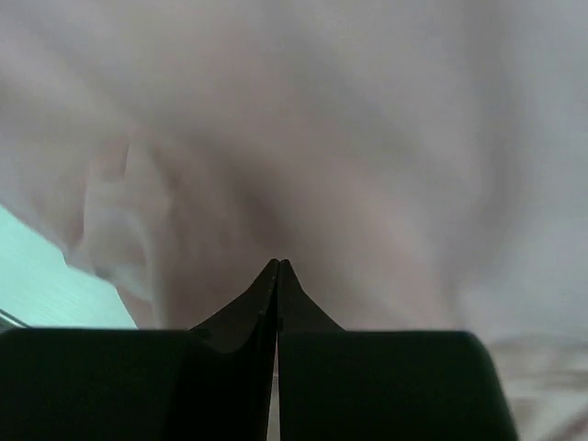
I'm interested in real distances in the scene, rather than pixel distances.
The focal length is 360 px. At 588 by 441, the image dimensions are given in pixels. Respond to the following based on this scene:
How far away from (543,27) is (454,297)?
0.106 m

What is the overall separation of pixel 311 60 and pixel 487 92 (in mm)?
60

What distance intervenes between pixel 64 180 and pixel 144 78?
0.234 feet

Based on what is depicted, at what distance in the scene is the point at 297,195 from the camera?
0.152 meters

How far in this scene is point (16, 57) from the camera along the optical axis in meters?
0.141

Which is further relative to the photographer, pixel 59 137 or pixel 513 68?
pixel 59 137

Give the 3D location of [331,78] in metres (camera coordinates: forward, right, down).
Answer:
(0.125, 0.013, -0.052)

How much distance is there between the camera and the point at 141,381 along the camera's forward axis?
0.030 m

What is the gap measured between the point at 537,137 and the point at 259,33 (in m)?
0.101

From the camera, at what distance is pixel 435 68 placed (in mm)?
119

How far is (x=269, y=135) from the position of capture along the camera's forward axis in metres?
0.140

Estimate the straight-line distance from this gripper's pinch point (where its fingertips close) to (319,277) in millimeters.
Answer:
27

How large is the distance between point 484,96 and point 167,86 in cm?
11.4

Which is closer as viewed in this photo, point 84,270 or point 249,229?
point 249,229

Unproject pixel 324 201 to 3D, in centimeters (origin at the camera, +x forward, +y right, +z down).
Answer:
(15.2, 1.3, -1.0)

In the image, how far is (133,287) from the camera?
18.7 cm

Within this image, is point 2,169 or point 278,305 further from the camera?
point 2,169

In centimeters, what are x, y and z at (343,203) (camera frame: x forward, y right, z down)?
(15.1, 2.0, -0.9)

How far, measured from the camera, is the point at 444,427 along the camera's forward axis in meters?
0.029

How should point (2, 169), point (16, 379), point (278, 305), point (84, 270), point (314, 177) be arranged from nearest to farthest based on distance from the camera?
1. point (16, 379)
2. point (278, 305)
3. point (314, 177)
4. point (2, 169)
5. point (84, 270)

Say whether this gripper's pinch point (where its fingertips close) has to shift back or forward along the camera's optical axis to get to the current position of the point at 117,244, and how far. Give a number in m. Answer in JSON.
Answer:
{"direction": "forward", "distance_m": 0.026}

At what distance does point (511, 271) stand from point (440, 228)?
0.118ft

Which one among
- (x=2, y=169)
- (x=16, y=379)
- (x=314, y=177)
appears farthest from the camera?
(x=2, y=169)

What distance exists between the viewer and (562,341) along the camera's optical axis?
6.25 inches

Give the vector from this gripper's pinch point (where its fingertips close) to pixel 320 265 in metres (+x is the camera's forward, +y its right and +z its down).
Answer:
(0.016, 0.018, 0.001)

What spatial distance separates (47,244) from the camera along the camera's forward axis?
0.196m

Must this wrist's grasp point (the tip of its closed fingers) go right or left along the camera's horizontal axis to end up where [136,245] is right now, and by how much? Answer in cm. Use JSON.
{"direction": "left", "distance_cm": 7.0}
